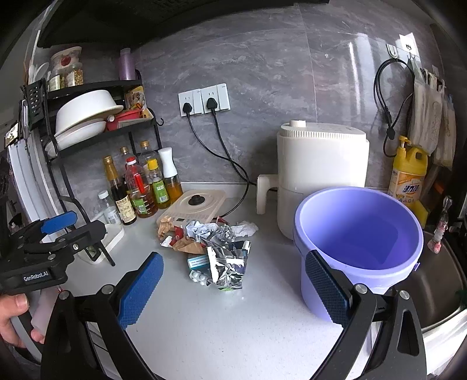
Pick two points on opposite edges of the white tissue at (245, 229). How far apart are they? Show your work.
Physical size: about 6.4 cm
Opposite edges: (233, 234), (256, 225)
Size in the image = sqrt((256 - 233)^2 + (234 - 225)^2) = 25 px
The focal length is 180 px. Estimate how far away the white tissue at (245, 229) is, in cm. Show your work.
Depth = focal length * physical size / size in the image = 180 * 6.4 / 25 = 46.1 cm
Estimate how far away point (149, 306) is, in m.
0.284
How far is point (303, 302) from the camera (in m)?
0.265
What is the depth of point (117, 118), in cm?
40.5
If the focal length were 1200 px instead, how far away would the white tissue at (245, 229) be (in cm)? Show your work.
Depth = focal length * physical size / size in the image = 1200 * 6.4 / 25 = 307.2 cm
